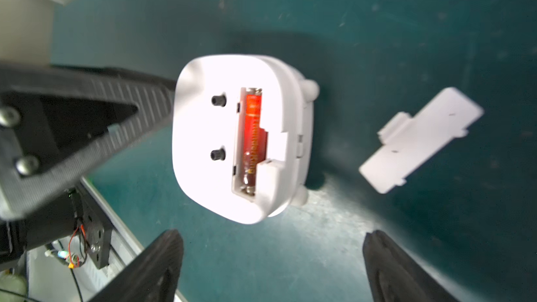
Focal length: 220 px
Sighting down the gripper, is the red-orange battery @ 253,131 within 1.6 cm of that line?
no
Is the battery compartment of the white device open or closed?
The battery compartment is open.
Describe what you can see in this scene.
A white plastic device with a red-orange battery in it sits on a dark green surface, and a loose white cover lies to its right. Black gripper parts reach in from the left and the bottom of the view. Some wiring and other hardware can be seen at the lower left.
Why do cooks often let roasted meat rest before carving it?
Resting helps the meat keep more of its juices when it is cut.
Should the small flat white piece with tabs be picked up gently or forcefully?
Gently
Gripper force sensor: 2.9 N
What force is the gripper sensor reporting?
The gripper force sensor reports 2.9 N.
